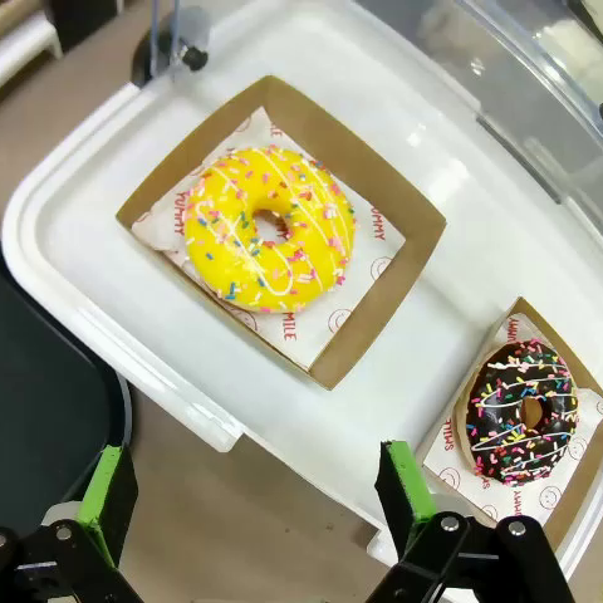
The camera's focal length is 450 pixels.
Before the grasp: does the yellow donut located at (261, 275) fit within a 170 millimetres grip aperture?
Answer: yes
